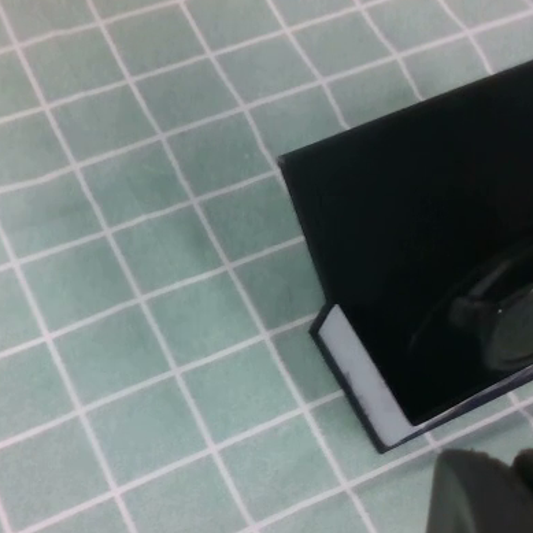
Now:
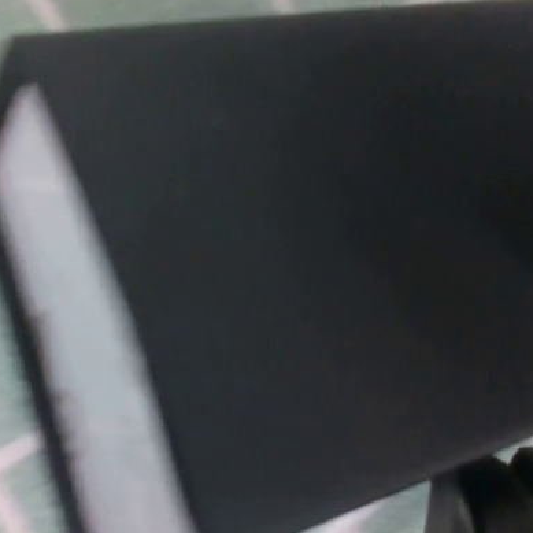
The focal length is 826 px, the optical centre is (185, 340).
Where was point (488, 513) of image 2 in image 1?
on the gripper
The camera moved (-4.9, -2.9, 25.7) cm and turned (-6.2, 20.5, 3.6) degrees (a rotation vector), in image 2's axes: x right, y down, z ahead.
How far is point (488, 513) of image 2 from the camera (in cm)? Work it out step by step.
Match in image 1: it moves with the camera, so can't triangulate
Estimated depth ~ 9.1 cm
